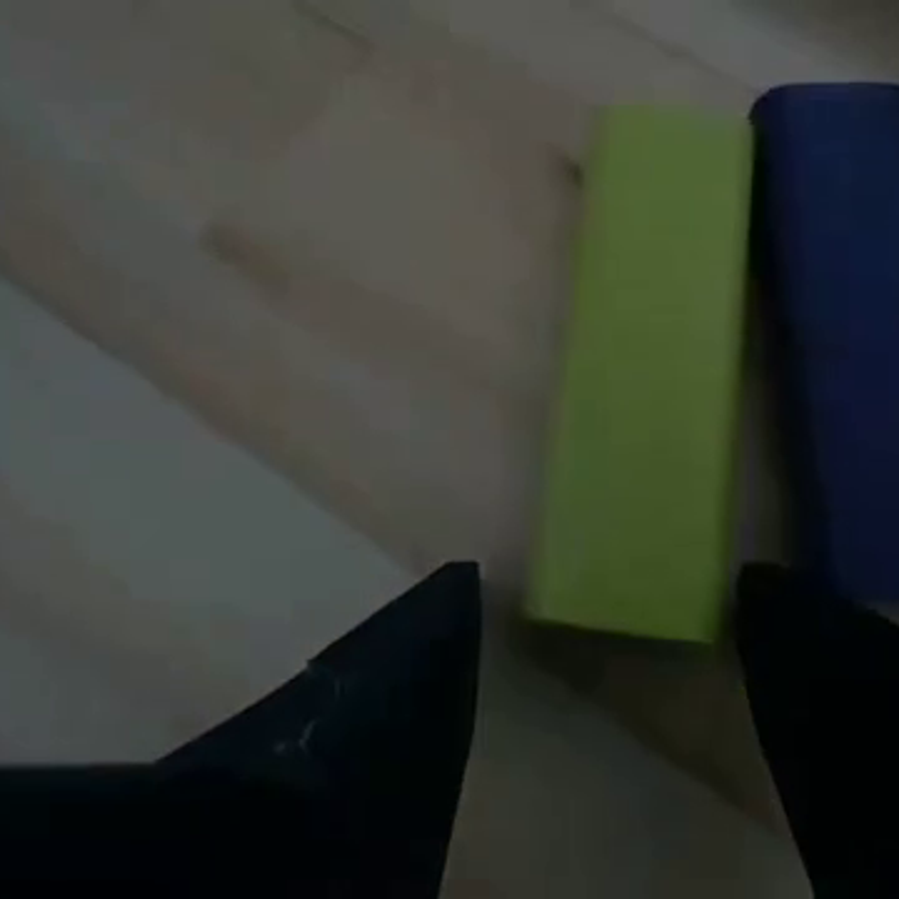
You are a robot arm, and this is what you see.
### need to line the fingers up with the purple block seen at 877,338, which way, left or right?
right

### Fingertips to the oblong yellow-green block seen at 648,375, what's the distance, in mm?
about 30 millimetres

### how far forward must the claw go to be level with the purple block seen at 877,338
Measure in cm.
about 0.9 centimetres

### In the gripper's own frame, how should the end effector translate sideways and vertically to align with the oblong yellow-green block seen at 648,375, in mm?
right 4 millimetres, up 29 millimetres

